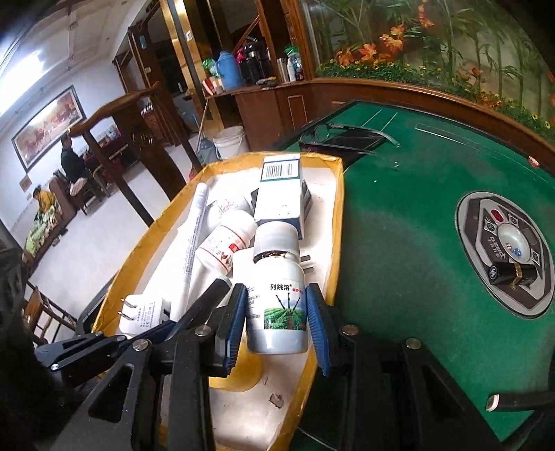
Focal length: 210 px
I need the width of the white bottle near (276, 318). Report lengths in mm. approx. 31 mm
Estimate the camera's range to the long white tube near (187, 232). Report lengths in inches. approx. 7.4 in
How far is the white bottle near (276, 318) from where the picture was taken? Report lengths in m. approx. 0.100 m
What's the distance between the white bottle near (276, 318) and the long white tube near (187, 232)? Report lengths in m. approx. 0.128 m
